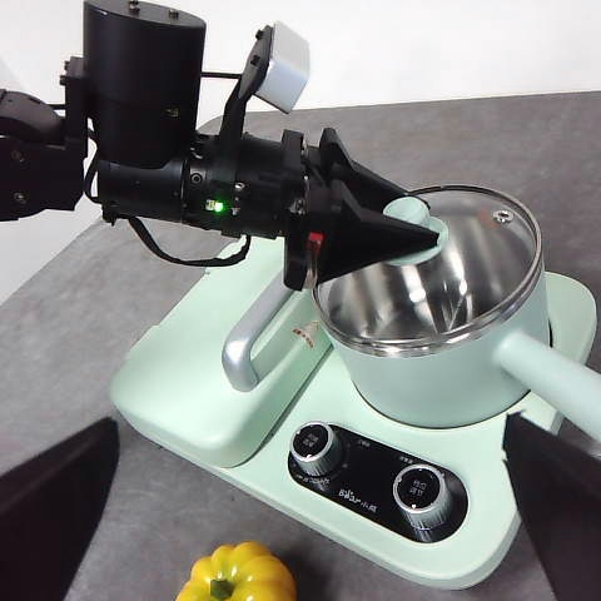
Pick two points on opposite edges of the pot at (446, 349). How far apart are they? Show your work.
Physical size ≈ 13.6 cm
Opposite edges: (373, 406), (545, 303)
Size in the image = √((545 - 373)² + (406 - 303)²) = 200 px
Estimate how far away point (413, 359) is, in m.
0.341
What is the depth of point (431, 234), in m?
0.350
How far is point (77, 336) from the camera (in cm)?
73.5
